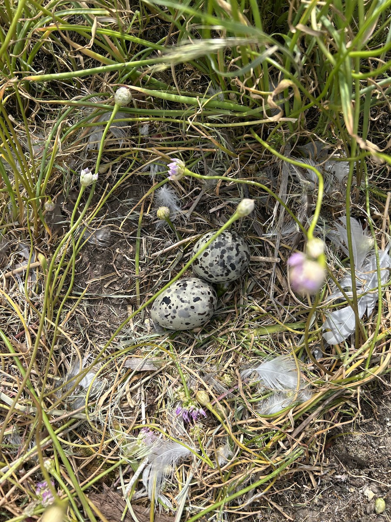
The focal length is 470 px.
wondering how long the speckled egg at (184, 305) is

2.1 inches

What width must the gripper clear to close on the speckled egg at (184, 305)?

1.5 inches

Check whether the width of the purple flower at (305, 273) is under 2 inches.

Yes

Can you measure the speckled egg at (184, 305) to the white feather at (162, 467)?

4.8 inches

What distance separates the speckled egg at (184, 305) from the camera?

14.2 inches

